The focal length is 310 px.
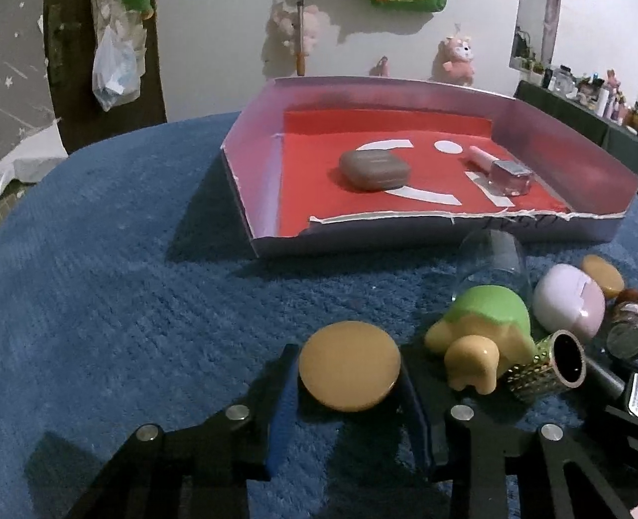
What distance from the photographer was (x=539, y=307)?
128 millimetres

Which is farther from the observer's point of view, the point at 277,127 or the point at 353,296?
the point at 277,127

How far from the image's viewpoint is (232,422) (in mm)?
73

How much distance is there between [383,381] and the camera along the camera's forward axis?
0.10 metres

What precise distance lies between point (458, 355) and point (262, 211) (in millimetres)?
146

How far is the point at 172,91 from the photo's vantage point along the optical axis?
1.24 metres

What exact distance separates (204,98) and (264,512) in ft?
5.23

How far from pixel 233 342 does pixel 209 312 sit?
2.3 centimetres

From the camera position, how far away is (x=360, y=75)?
1250 millimetres

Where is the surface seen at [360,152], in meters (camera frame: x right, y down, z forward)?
(0.033, -0.089, 0.243)

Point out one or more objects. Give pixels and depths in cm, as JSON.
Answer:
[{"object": "tan disc", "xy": [349, 365], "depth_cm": 10.6}]

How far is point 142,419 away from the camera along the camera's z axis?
0.339ft

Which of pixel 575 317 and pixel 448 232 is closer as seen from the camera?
pixel 575 317

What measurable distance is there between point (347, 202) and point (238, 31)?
4.511 ft

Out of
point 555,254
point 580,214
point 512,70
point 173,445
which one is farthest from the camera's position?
point 512,70

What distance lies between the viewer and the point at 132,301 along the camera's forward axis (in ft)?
0.50

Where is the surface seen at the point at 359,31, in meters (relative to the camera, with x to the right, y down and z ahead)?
(0.154, -1.038, 1.104)

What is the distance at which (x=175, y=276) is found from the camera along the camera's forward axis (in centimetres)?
16.7
